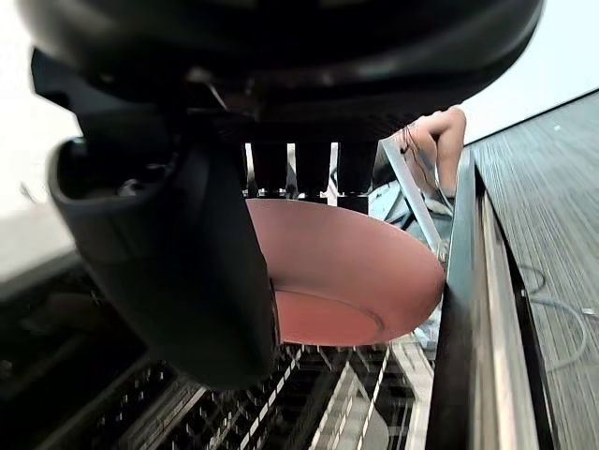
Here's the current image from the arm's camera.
Which of the two, the surface at (171, 163) or the surface at (289, 219), is further from the camera? Tell me briefly.

I'd go with the surface at (289, 219).

How much farther than the surface at (263, 377) is the bowl near (347, 273) from the camera? (Unit: mm) Tell me briefly.

Estimated 27mm.

Depth of the surface at (299, 426) from the viewer? (Unit: mm) Tell me briefly.

It's 398mm away.

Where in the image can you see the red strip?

I can't answer that: there isn't a red strip in the photo.

